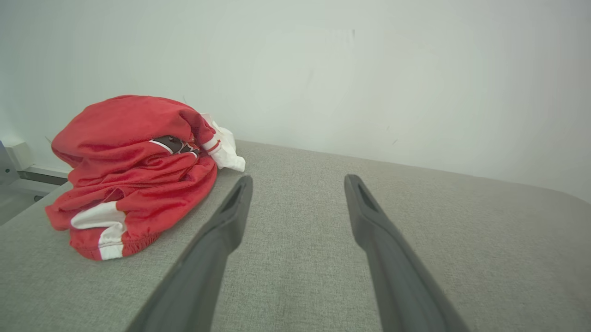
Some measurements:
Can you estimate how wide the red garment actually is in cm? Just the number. 17.7
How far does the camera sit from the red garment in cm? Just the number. 22.4
